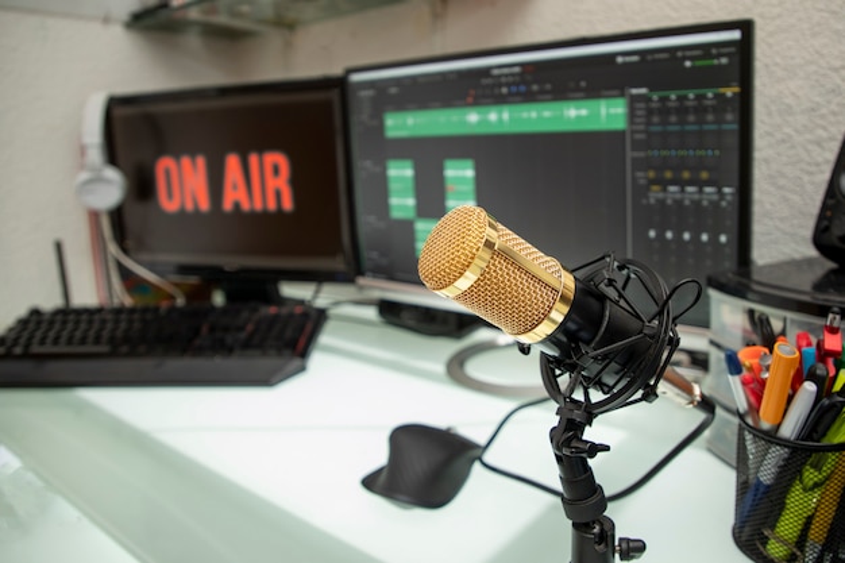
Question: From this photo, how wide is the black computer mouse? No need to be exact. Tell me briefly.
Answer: That'd be about 8 centimeters.

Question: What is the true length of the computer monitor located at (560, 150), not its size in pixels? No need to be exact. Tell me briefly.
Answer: Estimated 43 centimeters.

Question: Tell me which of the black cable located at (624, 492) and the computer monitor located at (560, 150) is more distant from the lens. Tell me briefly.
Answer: That's the computer monitor.

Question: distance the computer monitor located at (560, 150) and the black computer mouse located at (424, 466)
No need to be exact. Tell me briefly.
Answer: approx 39 centimeters

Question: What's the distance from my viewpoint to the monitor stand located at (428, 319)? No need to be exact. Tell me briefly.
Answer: 124 centimeters from the camera.

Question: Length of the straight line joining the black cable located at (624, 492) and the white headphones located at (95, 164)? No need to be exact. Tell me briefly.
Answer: Roughly 94 centimeters in a straight line.

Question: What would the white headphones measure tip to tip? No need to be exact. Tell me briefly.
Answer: Maybe 17 centimeters.

